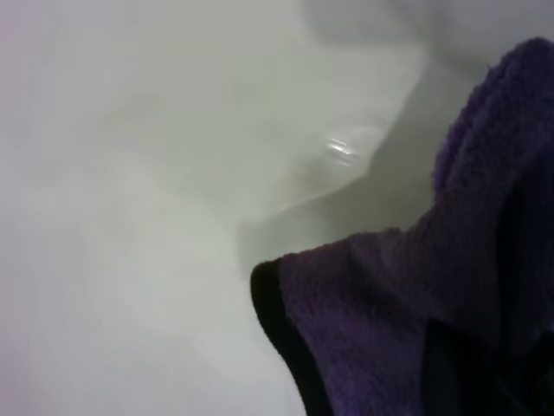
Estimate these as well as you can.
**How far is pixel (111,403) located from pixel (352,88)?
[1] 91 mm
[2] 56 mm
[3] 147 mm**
3

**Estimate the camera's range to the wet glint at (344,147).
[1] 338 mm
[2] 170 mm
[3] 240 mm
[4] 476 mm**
2

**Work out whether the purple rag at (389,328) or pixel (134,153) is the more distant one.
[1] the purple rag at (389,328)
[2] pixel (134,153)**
2

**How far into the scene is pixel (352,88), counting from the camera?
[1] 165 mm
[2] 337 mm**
1

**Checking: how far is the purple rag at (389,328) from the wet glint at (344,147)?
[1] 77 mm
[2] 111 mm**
1

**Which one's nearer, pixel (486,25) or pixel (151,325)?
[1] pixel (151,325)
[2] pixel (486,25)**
2

